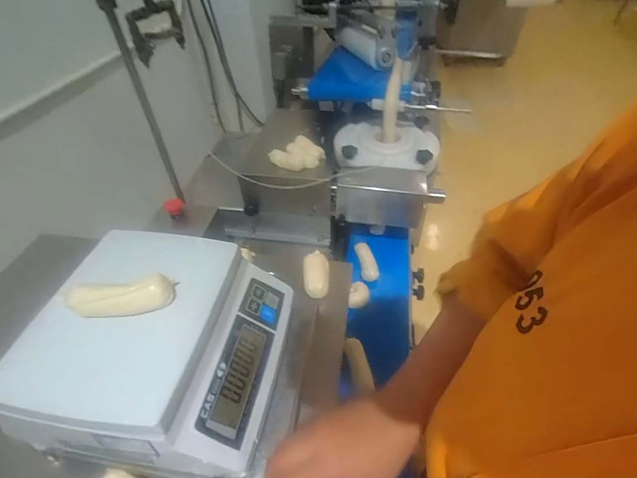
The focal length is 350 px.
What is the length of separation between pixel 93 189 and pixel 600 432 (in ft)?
3.890

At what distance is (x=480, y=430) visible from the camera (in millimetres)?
220

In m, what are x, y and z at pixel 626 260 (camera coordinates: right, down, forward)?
(0.166, 0.012, 0.186)

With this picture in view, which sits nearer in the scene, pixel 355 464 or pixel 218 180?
pixel 355 464

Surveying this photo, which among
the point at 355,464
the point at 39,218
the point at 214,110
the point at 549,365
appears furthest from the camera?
the point at 214,110

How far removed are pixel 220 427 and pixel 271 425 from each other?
0.262ft

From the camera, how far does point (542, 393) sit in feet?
0.624

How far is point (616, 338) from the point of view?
0.549ft

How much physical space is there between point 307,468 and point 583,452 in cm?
20.0

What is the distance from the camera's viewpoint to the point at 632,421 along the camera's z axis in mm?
149

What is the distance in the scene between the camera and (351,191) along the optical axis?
2.639 feet

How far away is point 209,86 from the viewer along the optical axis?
6.065 feet

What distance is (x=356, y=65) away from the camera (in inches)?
41.23

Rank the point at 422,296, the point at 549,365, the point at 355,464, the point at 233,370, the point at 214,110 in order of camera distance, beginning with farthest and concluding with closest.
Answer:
the point at 214,110, the point at 422,296, the point at 233,370, the point at 355,464, the point at 549,365

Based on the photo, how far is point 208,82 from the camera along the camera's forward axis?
1828mm

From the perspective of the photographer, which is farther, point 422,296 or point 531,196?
point 422,296

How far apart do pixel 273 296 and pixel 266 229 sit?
0.484 metres

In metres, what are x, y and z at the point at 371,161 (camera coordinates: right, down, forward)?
(0.128, -0.188, 0.849)

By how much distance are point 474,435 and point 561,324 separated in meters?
0.090

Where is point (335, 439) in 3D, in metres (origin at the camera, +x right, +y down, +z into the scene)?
(0.014, 0.168, 0.294)

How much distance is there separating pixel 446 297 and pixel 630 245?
218mm

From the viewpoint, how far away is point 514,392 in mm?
207
